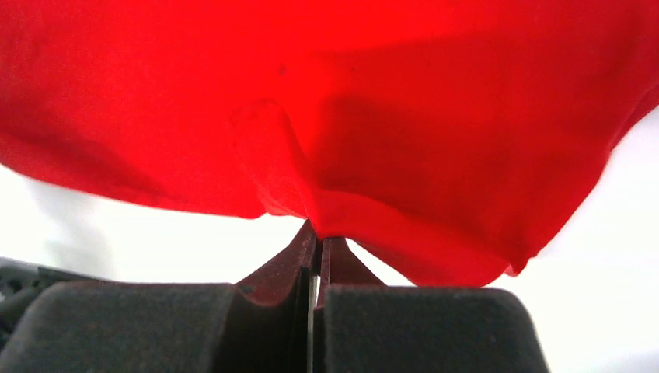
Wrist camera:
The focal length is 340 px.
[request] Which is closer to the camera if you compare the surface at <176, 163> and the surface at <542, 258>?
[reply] The surface at <542, 258>.
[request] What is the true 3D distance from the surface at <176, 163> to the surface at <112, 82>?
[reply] 9.5cm.
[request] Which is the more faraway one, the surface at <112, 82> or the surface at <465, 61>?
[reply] The surface at <112, 82>.
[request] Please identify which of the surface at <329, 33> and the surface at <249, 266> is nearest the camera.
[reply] The surface at <329, 33>.
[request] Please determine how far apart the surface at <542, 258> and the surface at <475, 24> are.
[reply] 17.2cm.
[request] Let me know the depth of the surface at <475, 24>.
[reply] 20.9cm.
